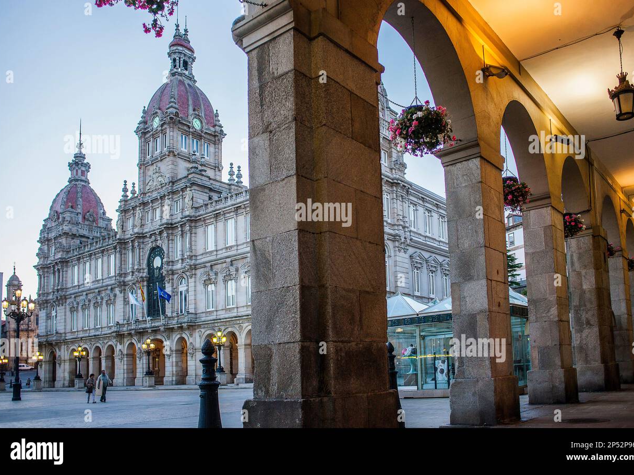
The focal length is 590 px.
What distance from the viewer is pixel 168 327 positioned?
168ft

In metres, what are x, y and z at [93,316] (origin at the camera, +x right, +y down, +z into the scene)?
(-23.98, 8.50, 63.61)

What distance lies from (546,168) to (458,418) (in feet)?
20.2

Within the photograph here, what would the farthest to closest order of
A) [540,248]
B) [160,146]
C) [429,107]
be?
[160,146] → [540,248] → [429,107]

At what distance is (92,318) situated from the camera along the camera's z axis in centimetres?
6361

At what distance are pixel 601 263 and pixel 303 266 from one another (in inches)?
508

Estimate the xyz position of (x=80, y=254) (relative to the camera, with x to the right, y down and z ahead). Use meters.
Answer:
(-27.02, 1.96, 67.74)

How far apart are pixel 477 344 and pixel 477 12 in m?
5.40

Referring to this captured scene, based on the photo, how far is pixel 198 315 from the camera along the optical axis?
163 ft

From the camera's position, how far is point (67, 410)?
20.7m

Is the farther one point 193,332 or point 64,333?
point 64,333

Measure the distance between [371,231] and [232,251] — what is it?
1664 inches

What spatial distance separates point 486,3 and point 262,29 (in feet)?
17.5

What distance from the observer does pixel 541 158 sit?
12.2 m

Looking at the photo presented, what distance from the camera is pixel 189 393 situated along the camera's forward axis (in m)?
32.5

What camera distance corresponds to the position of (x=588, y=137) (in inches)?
629

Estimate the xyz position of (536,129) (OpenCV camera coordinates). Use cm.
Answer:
(455, -224, 1223)

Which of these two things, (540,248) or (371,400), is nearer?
(371,400)

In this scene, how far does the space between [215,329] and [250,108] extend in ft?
142

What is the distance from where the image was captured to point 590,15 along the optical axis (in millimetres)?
10082

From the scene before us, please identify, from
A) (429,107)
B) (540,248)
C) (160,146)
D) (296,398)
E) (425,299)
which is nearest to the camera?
(296,398)

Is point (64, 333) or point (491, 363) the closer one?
point (491, 363)

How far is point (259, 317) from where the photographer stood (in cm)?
532
